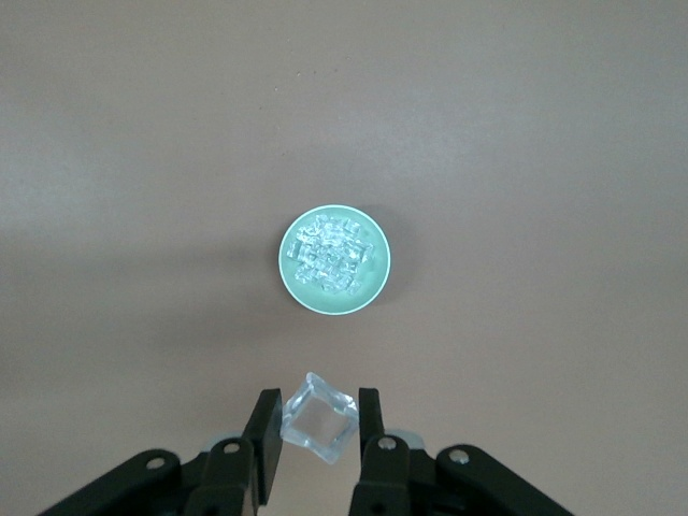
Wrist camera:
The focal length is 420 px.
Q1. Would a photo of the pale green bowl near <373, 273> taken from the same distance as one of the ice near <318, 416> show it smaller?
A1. No.

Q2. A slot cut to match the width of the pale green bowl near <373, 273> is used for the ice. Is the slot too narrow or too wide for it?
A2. Too wide.

